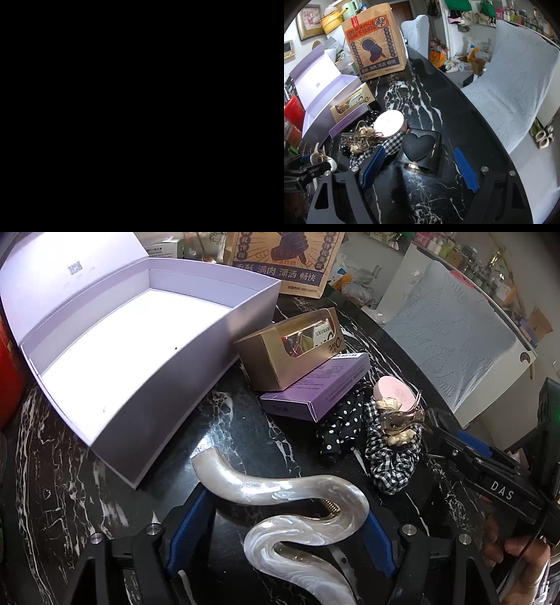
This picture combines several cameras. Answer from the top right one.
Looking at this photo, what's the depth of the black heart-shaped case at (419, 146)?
About 10.5 cm.
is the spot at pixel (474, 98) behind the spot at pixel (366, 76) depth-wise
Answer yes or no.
Yes.
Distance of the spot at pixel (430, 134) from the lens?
About 11.5 cm.
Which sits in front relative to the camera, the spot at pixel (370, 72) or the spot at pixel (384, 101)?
The spot at pixel (384, 101).
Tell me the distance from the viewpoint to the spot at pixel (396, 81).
About 27.2 cm.
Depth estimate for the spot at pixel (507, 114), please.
About 41.5 cm.
